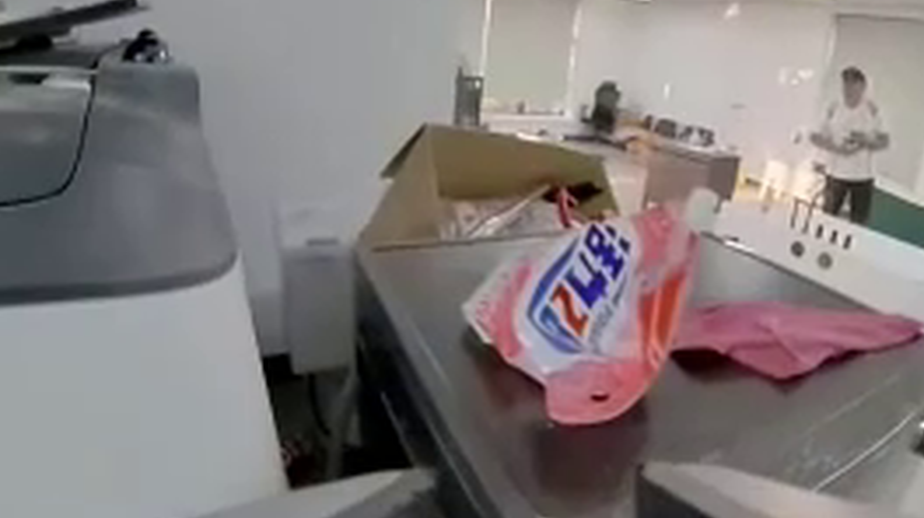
Could you tell me the width of the detergent bag?
(A) 17.5 cm
(B) 8.8 cm
A

Estimate depth: the detergent bag.
(A) 23.5 cm
(B) 41.4 cm
(C) 7.5 cm
(D) 13.3 cm
B

